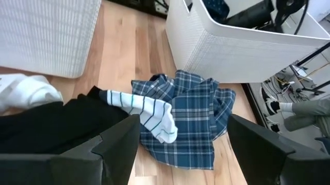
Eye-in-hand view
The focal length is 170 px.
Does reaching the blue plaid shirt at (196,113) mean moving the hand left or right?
right

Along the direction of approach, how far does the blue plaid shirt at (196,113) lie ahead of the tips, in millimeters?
195 millimeters

